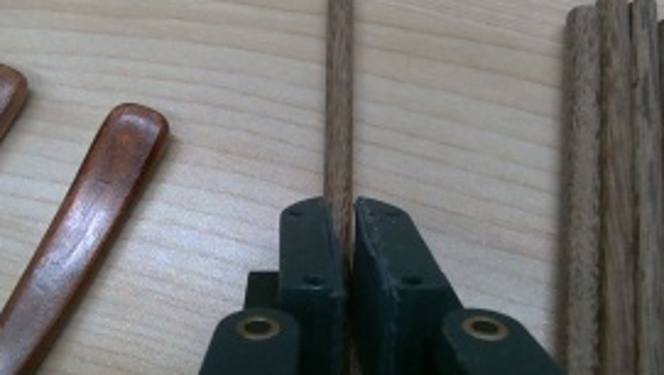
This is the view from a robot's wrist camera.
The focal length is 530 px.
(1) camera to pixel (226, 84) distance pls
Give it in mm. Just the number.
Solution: 136
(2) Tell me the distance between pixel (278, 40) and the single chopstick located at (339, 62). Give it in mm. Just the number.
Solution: 18
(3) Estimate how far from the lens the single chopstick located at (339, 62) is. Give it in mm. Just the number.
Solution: 138
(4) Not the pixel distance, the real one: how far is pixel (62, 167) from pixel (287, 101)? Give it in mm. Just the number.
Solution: 57
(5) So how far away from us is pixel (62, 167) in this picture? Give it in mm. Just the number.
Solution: 125
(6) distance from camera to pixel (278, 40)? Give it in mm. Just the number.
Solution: 142
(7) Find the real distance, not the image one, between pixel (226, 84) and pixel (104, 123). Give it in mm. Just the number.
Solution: 32
